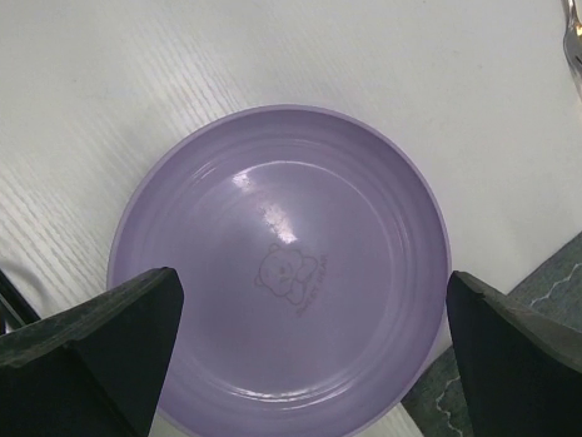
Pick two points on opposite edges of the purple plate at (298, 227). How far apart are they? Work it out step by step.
True span: about 19.9 cm
Edges: (223, 119), (349, 435)
Apparent span = sqrt((349 - 223)^2 + (435 - 119)^2) = 340 px
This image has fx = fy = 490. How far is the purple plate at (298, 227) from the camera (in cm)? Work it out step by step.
Distance = focal length * true span / apparent span = 490 * 19.9 / 340 = 28.7 cm
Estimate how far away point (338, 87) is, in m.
0.304
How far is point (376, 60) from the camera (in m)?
0.311
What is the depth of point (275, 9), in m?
0.290
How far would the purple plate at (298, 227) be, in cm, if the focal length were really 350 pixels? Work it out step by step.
Distance = focal length * true span / apparent span = 350 * 19.9 / 340 = 20.5 cm
